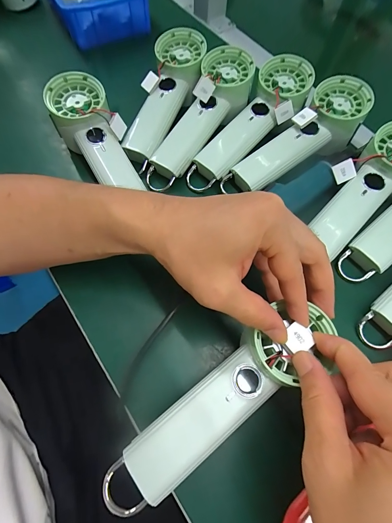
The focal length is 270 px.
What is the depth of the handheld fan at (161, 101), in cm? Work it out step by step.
Edges: (189, 27), (140, 175)
Physical size ≈ 18.9 cm
Size in pixels = sqrt((189 - 140)^2 + (175 - 27)^2) = 156 px
Distance = focal length * physical size / size in pixels = 270 * 18.9 / 156 = 32.7 cm
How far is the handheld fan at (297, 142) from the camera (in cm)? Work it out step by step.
Edges: (226, 193), (349, 75)
Physical size ≈ 19.9 cm
Size in pixels = sqrt((349 - 226)^2 + (193 - 75)^2) = 170 px
Distance = focal length * physical size / size in pixels = 270 * 19.9 / 170 = 31.6 cm
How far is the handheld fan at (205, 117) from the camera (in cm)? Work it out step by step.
Edges: (239, 48), (163, 191)
Physical size ≈ 18.8 cm
Size in pixels = sqrt((239 - 163)^2 + (191 - 48)^2) = 162 px
Distance = focal length * physical size / size in pixels = 270 * 18.8 / 162 = 31.3 cm
